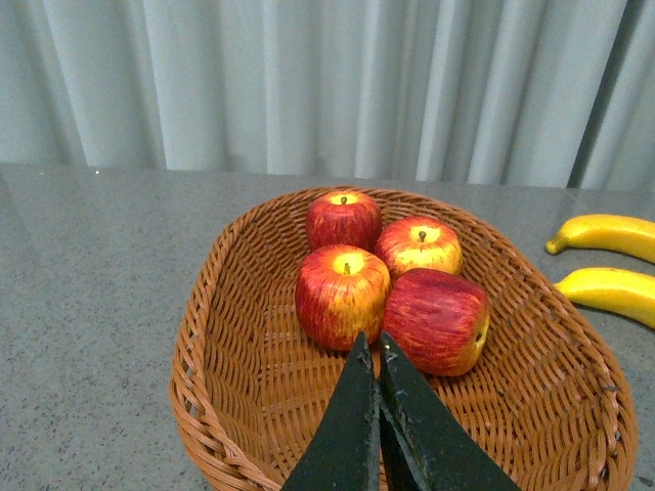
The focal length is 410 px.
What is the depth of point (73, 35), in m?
0.563
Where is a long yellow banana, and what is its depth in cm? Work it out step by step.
Position in the image: (612, 232)
Opposite edges: (600, 248), (603, 213)
Size in the image = √((603 - 600)² + (248 - 213)²) = 35 px
Actual size ≈ 4.1 cm
Distance from the camera = focal length · actual size / size in the image = 410 · 4.1 / 35 = 48.0 cm
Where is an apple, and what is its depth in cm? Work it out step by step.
Position in the image: (342, 281)
Opposite edges: (329, 348), (351, 245)
Size in the image = √((351 - 329)² + (348 - 245)²) = 105 px
Actual size ≈ 7.4 cm
Distance from the camera = focal length · actual size / size in the image = 410 · 7.4 / 105 = 28.9 cm
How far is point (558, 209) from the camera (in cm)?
57.2
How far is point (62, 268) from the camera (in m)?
0.402
